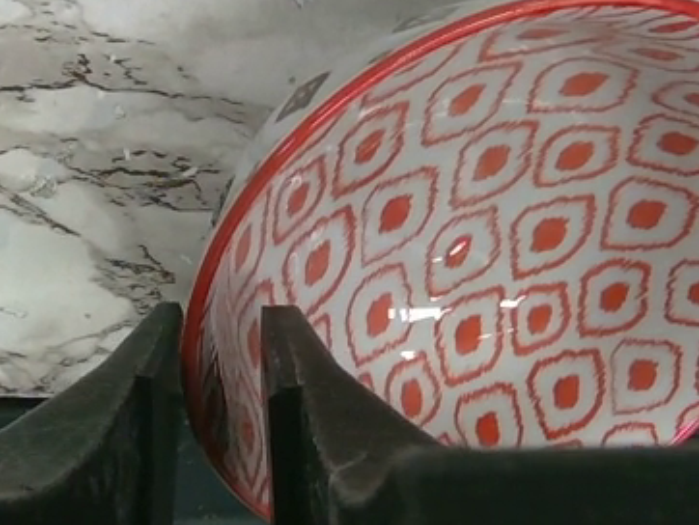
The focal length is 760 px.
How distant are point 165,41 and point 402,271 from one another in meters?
0.08

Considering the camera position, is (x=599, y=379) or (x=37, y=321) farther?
(x=599, y=379)

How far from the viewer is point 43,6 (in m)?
0.14

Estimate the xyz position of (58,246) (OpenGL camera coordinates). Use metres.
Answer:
(-0.064, 0.004, -0.163)

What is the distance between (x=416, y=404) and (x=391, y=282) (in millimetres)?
32

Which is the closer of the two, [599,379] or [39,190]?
[39,190]

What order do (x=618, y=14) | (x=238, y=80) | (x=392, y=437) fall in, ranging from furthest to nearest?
(x=238, y=80) → (x=618, y=14) → (x=392, y=437)

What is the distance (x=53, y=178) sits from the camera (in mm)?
154

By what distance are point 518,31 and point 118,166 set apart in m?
0.09

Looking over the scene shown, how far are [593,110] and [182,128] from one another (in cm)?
8.9

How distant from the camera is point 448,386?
0.19 m

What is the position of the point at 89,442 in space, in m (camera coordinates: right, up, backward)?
(-0.028, -0.019, -0.079)

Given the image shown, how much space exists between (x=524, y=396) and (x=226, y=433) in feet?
0.28

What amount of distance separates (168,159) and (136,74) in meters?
0.02

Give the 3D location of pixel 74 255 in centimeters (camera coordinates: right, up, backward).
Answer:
(-6.2, 0.1, -16.5)

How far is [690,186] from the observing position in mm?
177

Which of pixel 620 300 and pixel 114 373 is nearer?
pixel 114 373

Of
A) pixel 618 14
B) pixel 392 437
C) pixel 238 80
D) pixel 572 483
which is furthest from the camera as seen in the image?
pixel 238 80

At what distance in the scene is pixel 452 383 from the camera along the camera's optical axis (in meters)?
0.19

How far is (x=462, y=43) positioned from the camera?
0.15 meters

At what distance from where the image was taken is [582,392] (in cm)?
19.6

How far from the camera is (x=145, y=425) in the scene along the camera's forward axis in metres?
0.09

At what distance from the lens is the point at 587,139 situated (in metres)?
0.17
